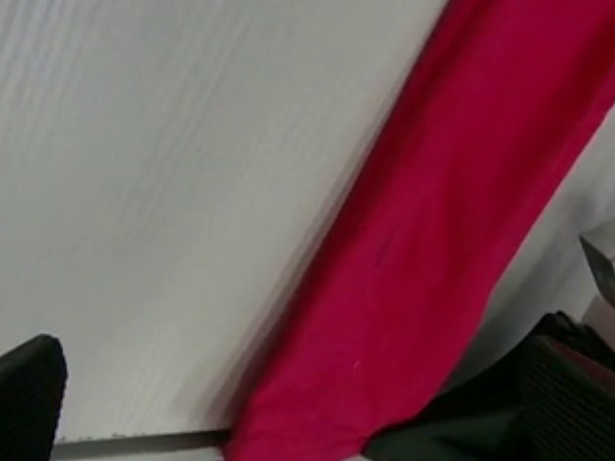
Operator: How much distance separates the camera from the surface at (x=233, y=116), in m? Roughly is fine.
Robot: That's 0.24 m.
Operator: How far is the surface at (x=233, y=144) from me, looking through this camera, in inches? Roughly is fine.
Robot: Estimated at 10 in.
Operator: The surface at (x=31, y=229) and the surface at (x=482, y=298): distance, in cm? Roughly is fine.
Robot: About 22 cm, straight-line.
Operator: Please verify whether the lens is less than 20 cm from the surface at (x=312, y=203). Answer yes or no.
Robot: no
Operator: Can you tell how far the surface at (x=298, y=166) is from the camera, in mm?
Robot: That's 270 mm.
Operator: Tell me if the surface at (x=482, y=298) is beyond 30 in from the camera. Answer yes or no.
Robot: no
